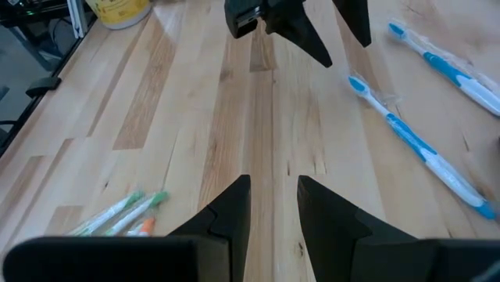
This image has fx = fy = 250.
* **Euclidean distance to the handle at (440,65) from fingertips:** 29.1 centimeters
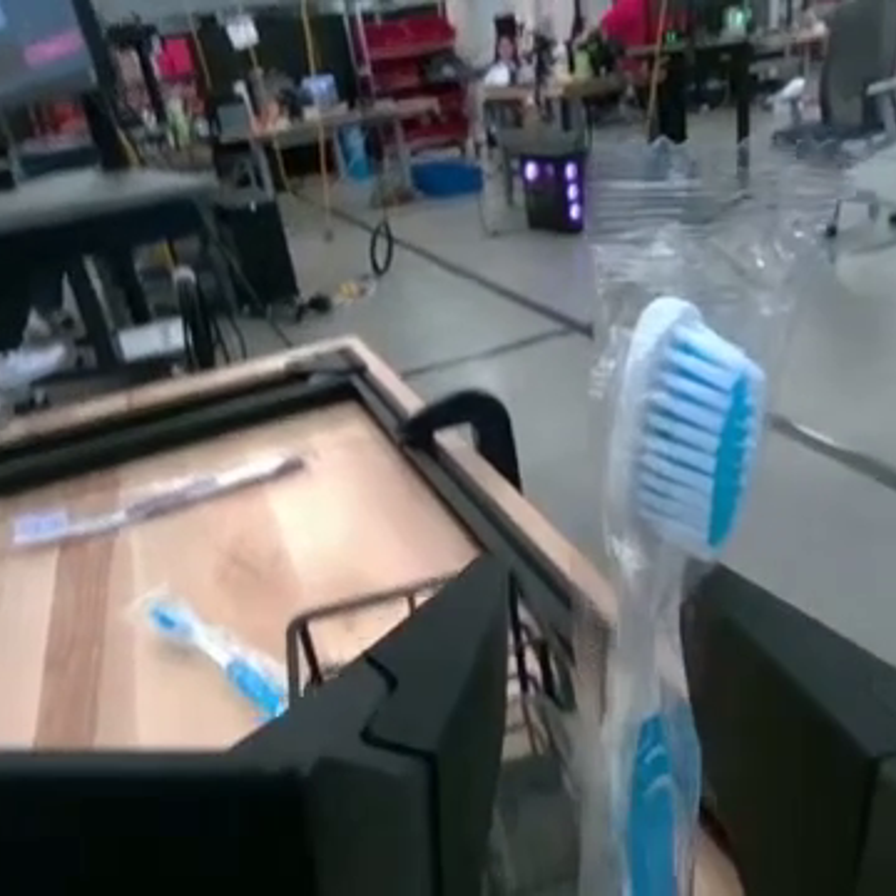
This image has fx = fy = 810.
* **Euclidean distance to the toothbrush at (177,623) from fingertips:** 35.3 centimeters
